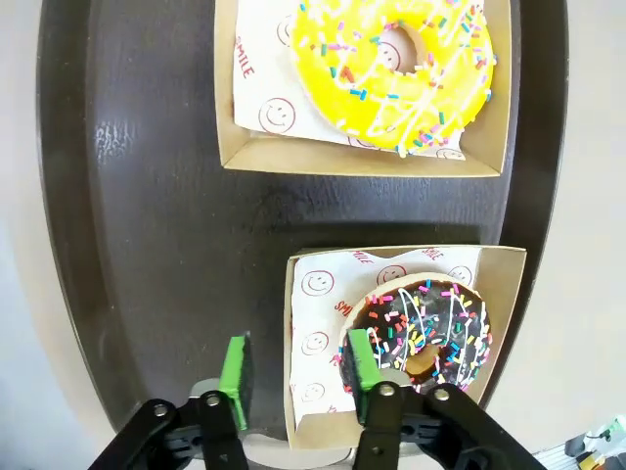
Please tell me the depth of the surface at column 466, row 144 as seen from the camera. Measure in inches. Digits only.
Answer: 6.7
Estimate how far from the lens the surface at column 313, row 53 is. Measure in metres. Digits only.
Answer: 0.130
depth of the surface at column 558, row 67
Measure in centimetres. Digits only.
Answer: 14.6
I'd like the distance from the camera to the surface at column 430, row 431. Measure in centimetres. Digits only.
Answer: 9.0
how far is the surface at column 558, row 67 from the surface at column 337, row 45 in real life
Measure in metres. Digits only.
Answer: 0.132
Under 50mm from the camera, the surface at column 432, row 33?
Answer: No
